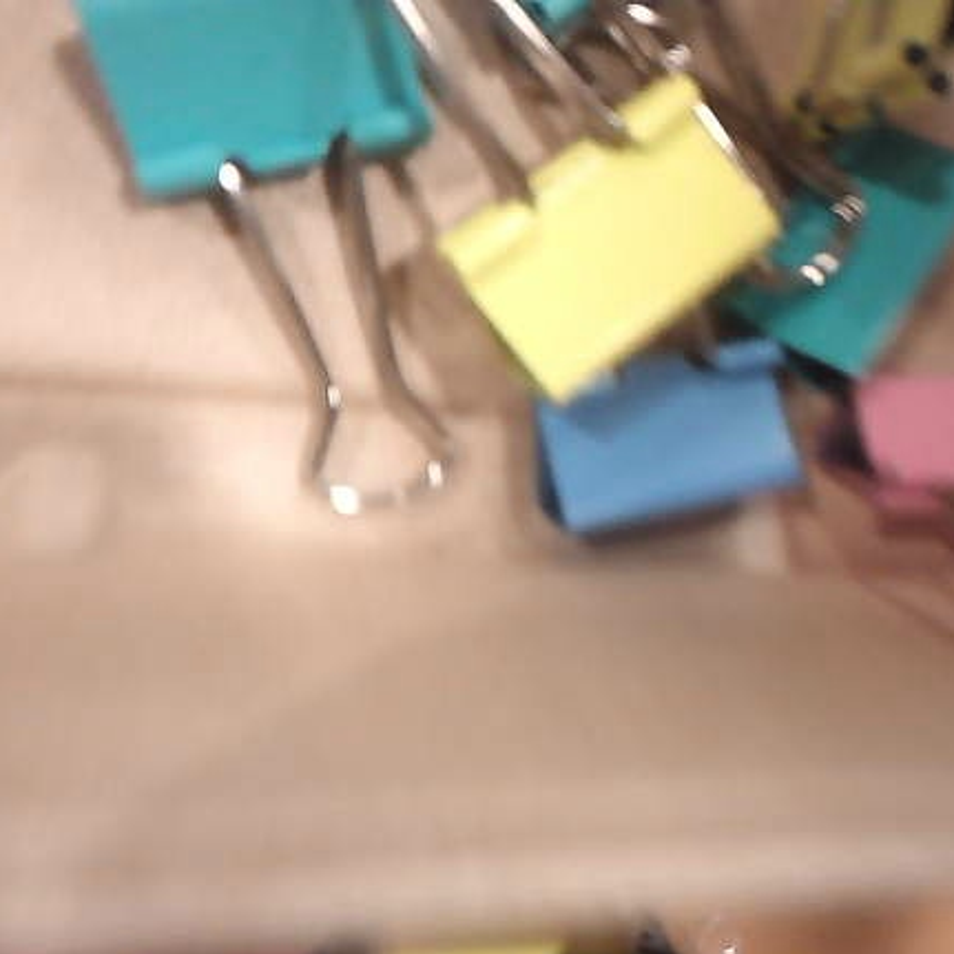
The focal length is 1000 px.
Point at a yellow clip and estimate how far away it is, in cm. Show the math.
Position in the image: (634, 231)
Edge pixels: (494, 327), (731, 153)
Apparent size = √((731 - 494)² + (327 - 153)²) = 294 px
Physical size ≈ 2.7 cm
Depth = focal length × physical size / apparent size = 1000 × 2.7 / 294 = 9.2 cm
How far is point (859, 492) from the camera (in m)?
0.110
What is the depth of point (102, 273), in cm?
8.9
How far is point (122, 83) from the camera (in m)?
0.082
